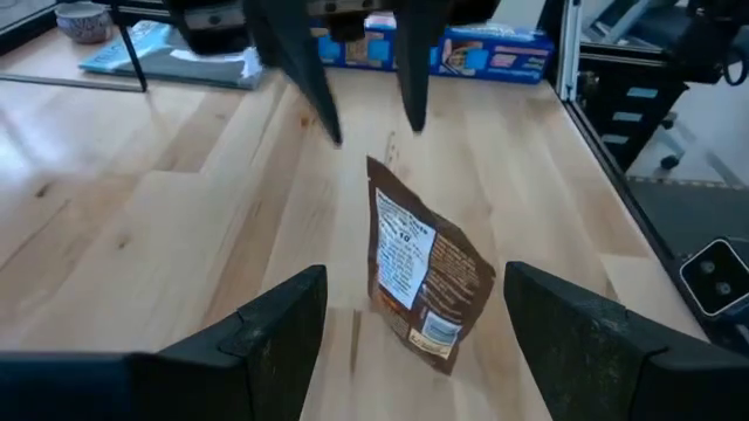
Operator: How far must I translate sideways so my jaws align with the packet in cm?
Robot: right by 1.6
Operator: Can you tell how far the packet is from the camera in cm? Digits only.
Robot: 19.0
